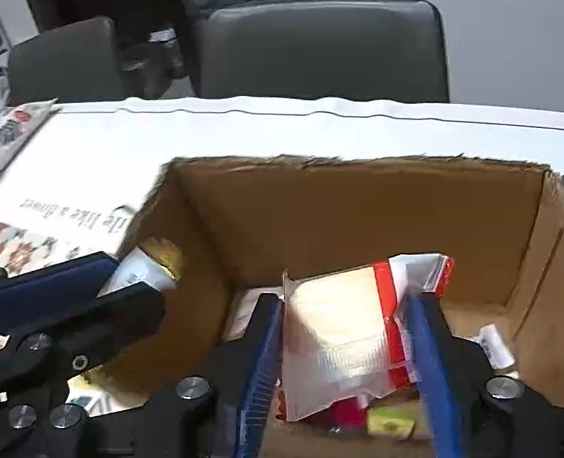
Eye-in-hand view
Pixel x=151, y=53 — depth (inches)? 85.4in.
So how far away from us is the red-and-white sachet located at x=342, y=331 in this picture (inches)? 5.1in.
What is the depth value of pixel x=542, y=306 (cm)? 22.2cm.
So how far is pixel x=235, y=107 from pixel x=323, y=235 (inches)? 14.9in.
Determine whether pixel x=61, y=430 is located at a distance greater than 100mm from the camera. No.
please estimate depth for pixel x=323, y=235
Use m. 0.290m.
